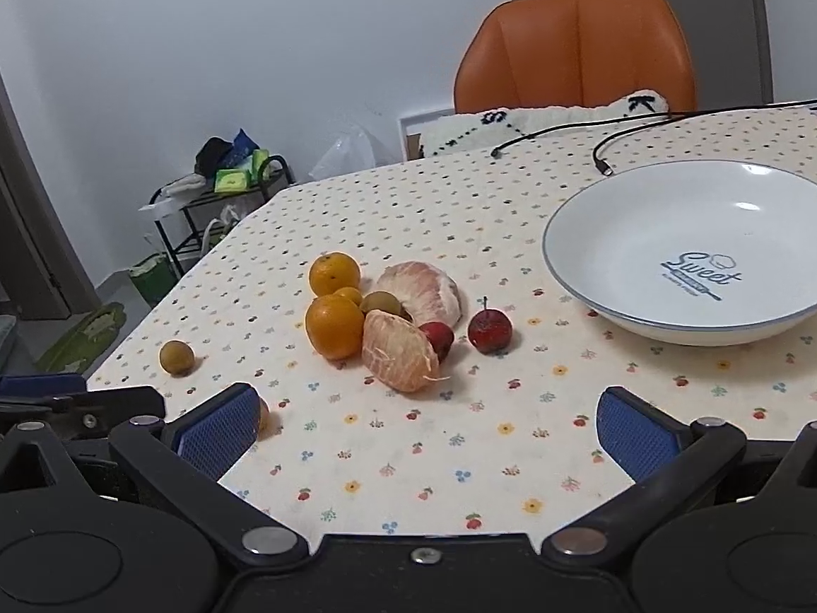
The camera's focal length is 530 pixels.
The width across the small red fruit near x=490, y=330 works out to 0.026m.
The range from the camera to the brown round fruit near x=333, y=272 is 0.394m.
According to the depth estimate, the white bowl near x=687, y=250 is 0.328m from the camera.
